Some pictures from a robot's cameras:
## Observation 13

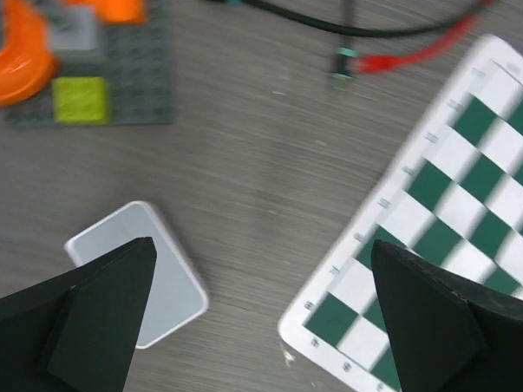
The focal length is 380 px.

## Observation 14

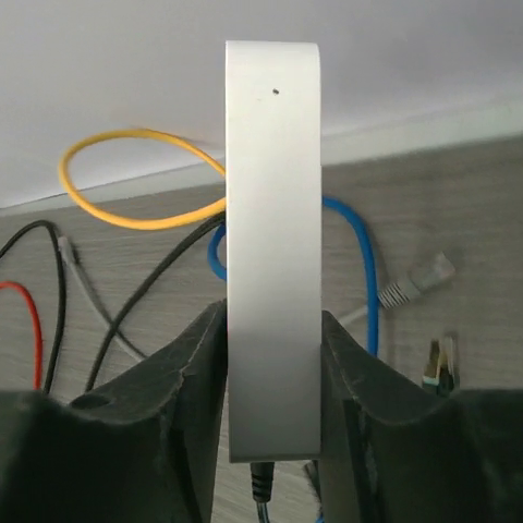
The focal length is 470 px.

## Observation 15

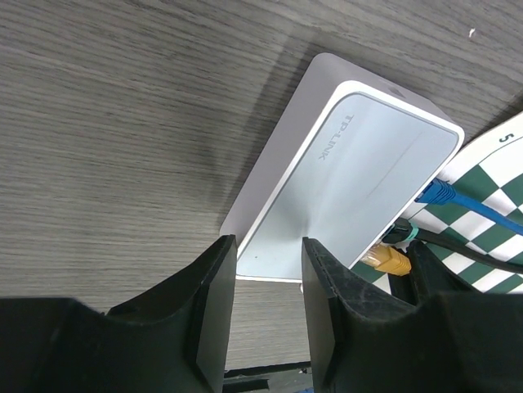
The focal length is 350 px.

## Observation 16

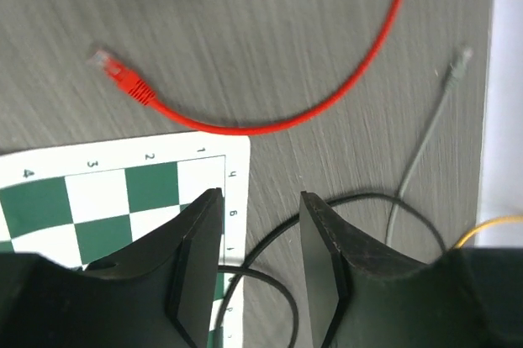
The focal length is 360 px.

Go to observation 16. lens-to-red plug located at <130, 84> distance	22 cm
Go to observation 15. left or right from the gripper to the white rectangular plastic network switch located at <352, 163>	Right
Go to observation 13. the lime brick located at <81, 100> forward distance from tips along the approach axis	16 cm
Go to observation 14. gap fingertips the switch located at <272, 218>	4 cm
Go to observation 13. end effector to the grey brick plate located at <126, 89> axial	18 cm
